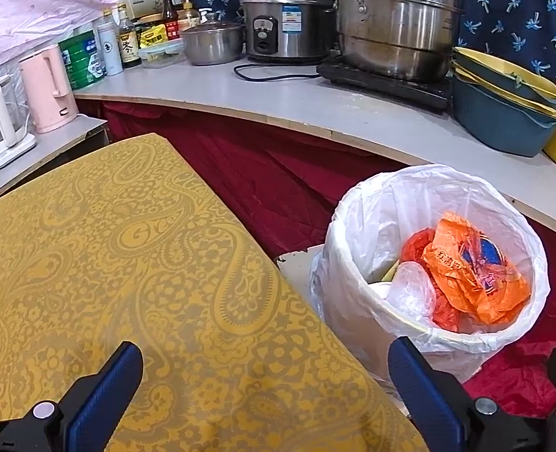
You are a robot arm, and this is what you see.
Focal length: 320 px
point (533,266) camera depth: 10.6in
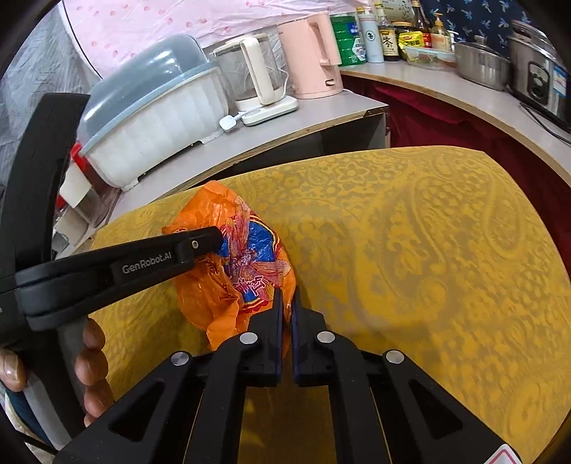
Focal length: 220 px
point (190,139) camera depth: 17.6in
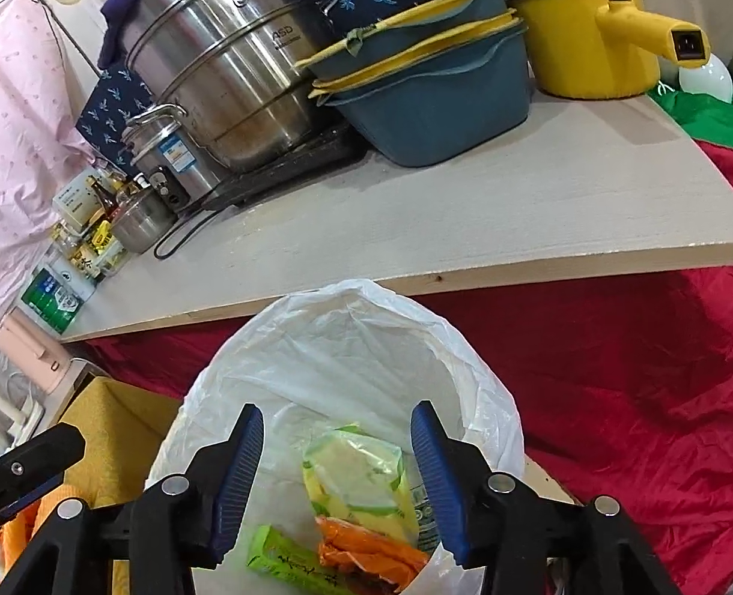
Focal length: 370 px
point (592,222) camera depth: 7.4in
